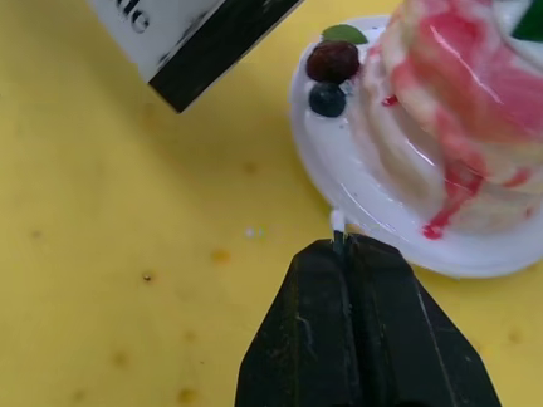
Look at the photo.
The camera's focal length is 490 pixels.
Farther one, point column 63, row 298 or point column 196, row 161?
point column 196, row 161
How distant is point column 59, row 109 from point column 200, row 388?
approx. 10.0cm
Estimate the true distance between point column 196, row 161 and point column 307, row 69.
approx. 5.5cm
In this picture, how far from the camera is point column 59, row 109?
approx. 16.5cm
